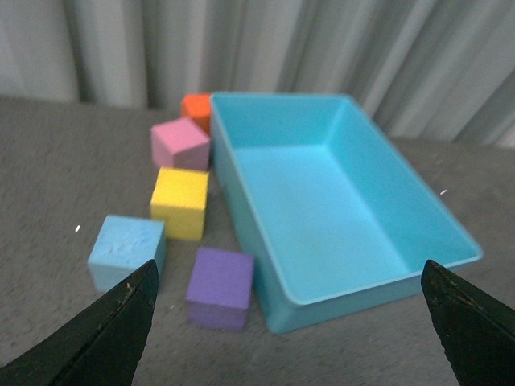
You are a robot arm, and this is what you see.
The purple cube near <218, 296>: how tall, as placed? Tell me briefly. It's 6.4cm tall.
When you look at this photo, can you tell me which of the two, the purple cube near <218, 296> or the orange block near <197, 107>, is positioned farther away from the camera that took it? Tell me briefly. the orange block
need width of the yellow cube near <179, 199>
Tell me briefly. Maybe 5.8cm.
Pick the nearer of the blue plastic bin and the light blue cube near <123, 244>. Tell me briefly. That's the light blue cube.
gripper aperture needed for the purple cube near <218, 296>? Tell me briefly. My estimate is 5.6cm.
